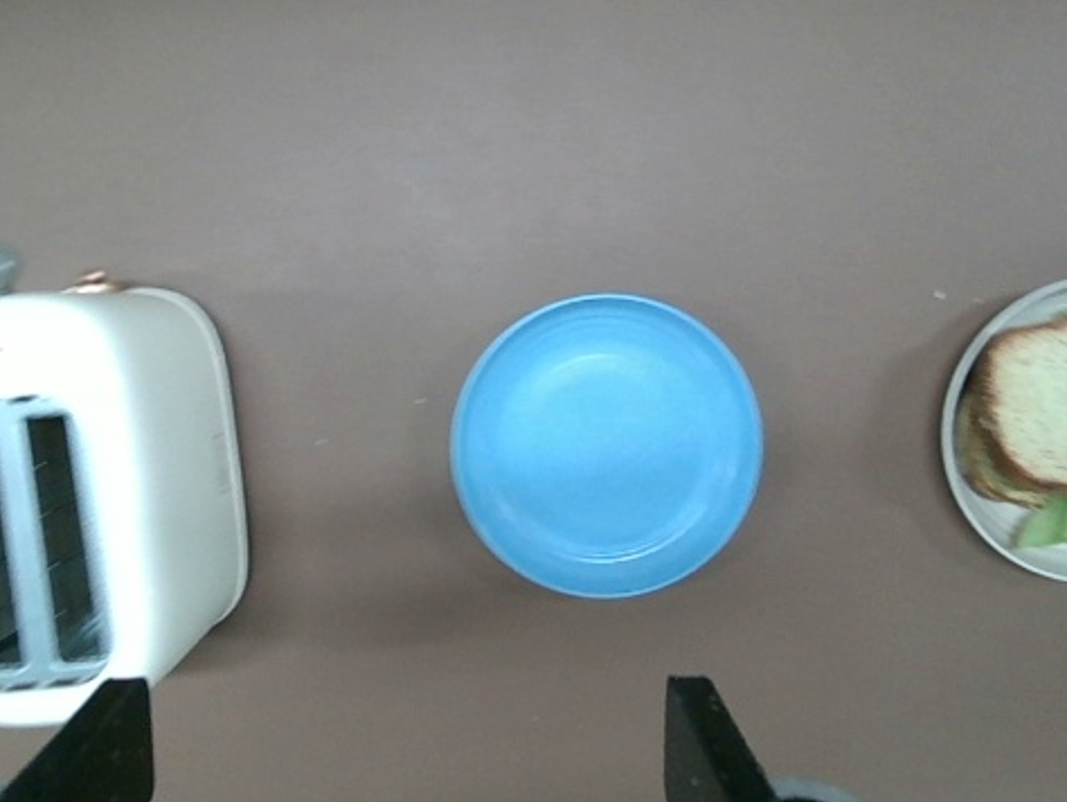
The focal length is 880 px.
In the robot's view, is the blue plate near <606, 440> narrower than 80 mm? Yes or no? no
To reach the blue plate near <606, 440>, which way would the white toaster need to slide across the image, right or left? right
